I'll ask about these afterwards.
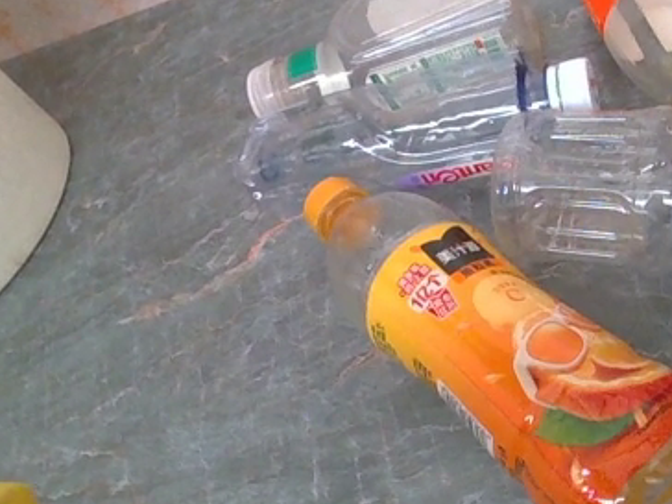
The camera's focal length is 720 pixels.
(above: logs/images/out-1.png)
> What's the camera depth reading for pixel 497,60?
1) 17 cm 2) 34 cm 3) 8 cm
2
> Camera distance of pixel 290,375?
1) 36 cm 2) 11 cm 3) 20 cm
1
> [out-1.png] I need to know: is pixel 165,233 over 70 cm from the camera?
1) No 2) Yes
1
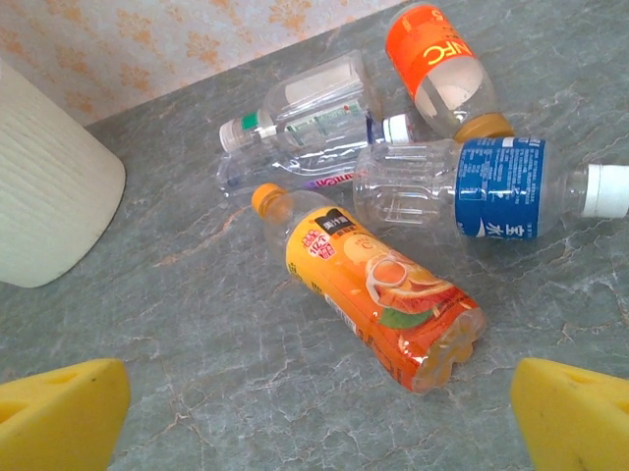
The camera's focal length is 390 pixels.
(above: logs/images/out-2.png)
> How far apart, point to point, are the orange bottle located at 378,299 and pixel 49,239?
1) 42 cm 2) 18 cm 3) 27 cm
1
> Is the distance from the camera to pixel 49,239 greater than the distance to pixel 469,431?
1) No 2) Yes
2
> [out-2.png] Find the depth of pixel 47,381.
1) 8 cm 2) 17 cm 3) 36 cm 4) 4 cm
1
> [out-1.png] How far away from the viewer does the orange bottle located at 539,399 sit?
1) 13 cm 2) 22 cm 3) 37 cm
2
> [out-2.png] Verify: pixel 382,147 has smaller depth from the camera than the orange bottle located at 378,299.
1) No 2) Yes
1
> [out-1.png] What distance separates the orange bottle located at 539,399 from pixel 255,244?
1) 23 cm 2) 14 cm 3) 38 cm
1
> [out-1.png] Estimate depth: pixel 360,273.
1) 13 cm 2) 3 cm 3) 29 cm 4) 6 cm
3
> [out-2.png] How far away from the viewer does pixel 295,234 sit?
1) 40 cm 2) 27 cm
2
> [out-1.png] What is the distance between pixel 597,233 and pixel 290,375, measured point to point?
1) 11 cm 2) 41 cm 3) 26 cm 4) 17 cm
4
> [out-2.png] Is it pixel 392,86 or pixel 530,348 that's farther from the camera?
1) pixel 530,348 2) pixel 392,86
2
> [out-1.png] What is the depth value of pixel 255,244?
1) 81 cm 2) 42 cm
2
